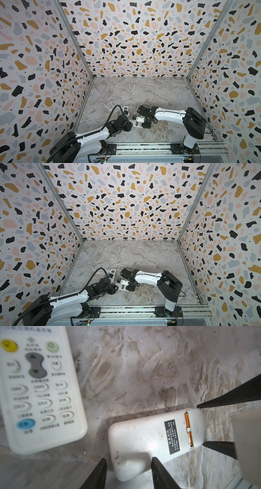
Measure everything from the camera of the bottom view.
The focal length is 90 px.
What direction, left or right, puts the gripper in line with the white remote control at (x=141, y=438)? Right
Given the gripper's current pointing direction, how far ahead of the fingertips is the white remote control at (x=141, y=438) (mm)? 15 mm
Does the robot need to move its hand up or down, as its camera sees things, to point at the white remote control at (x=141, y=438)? Up
